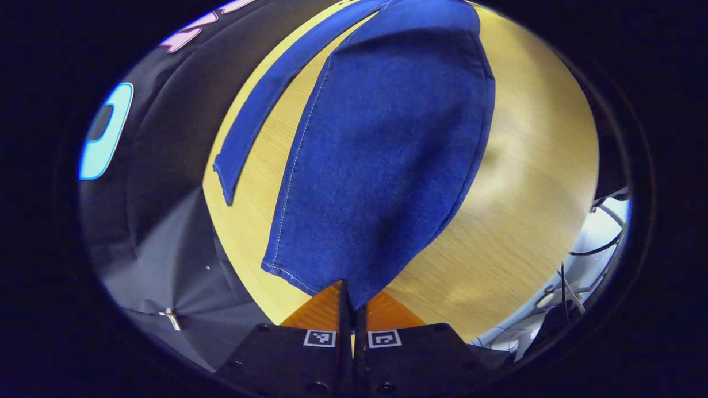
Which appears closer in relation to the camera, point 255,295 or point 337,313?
point 337,313

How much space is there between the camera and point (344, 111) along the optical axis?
153mm

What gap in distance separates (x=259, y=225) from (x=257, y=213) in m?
0.020

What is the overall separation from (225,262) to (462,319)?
0.684 metres

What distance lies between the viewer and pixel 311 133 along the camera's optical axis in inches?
6.85

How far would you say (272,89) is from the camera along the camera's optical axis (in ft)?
0.821

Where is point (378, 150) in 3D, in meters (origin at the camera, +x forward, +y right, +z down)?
(0.138, 0.019, -0.043)

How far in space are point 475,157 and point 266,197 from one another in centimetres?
24.1

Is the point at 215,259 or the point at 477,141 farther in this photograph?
the point at 215,259

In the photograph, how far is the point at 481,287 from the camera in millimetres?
99

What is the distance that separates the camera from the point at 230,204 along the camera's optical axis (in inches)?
11.94

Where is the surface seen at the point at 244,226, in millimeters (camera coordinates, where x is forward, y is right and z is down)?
(266, -183, 52)

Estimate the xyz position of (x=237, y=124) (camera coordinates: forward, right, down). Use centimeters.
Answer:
(30.5, -24.6, -18.0)

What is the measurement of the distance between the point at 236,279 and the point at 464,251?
0.657 metres

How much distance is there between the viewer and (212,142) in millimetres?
457

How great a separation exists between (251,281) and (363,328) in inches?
10.91

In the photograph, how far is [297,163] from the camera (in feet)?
0.596

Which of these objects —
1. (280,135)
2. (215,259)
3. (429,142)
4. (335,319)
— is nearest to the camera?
(335,319)

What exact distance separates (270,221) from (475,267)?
0.769ft

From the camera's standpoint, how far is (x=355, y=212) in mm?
146

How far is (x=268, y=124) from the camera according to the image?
25.1 centimetres

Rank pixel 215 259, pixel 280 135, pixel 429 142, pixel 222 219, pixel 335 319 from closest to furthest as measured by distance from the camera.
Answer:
pixel 335 319, pixel 429 142, pixel 280 135, pixel 222 219, pixel 215 259

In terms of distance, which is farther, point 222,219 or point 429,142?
point 222,219
